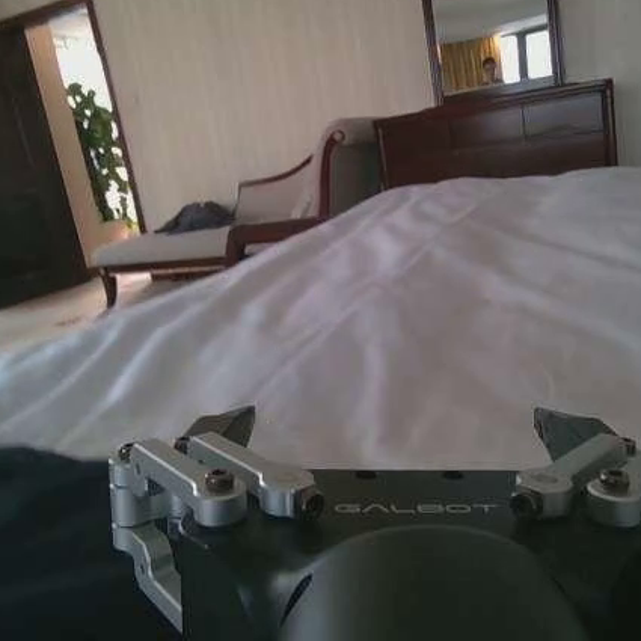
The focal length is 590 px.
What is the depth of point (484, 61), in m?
3.232
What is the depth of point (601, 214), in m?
0.759
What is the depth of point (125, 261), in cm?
362.9
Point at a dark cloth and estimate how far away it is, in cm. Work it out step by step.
Position in the image: (198, 217)
Edge pixels: (169, 220), (230, 211)
Span in pixels = sqrt((230 - 169)^2 + (220 - 211)^2) = 62 px
Real span: about 41.1 cm
Depth = focal length * real span / span in pixels = 590 * 41.1 / 62 = 391.1 cm
